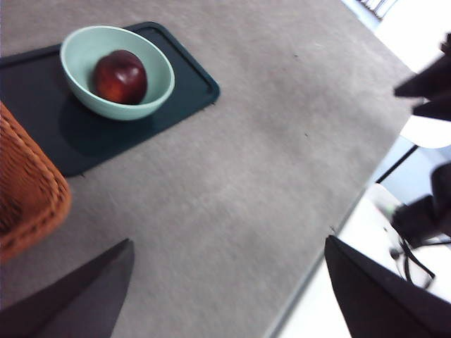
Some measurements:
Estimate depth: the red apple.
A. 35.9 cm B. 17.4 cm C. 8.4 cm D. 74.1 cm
A
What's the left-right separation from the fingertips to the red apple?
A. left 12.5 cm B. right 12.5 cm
A
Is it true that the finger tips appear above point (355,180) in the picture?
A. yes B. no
B
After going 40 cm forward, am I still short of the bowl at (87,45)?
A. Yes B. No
B
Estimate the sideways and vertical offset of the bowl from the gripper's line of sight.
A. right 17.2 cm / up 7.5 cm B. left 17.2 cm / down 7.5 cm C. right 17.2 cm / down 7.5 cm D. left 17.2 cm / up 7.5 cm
D
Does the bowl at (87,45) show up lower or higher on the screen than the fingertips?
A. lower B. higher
B
